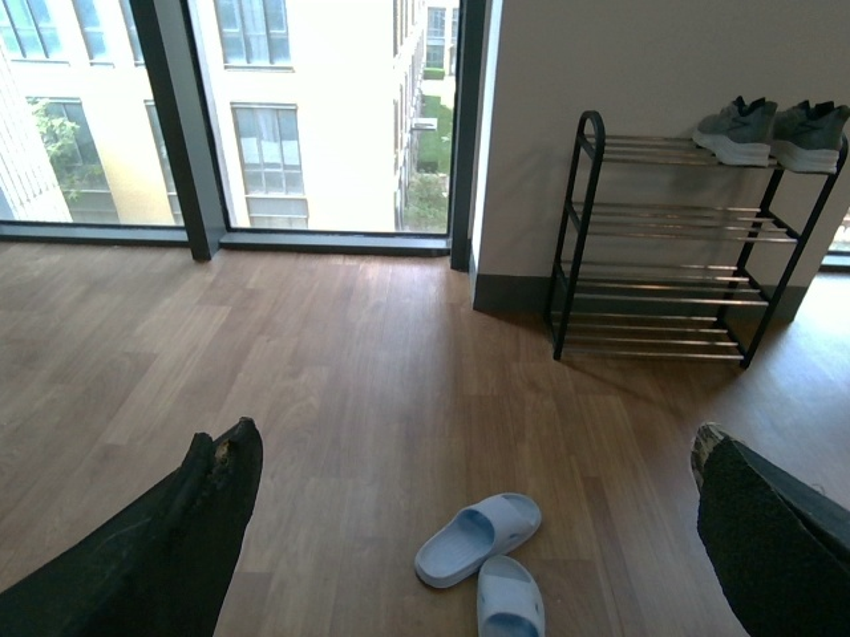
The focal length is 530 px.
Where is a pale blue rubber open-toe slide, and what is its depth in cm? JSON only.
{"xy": [492, 527], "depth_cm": 79.3}
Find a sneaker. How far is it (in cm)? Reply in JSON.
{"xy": [736, 133], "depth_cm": 99.4}
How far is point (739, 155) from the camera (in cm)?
100.0
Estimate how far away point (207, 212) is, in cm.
168.8
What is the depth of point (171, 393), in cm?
110.2
